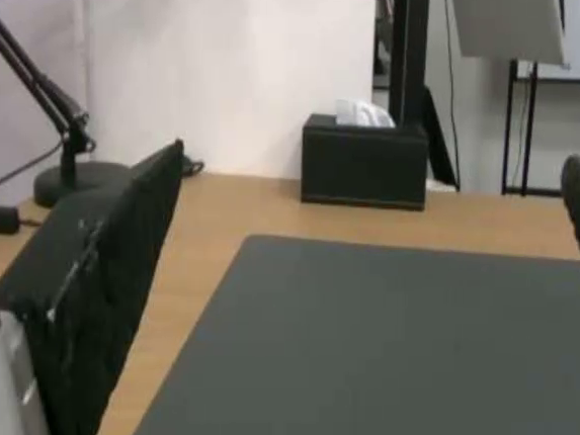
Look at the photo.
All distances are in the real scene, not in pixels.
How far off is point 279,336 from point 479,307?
8.6 in.

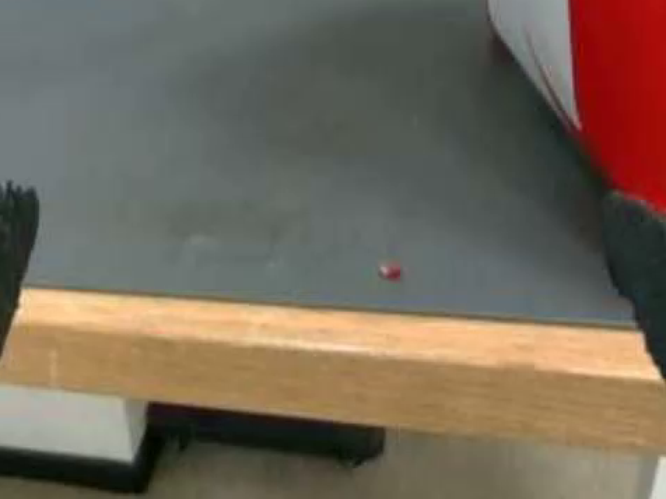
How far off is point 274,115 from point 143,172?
3.1 in.

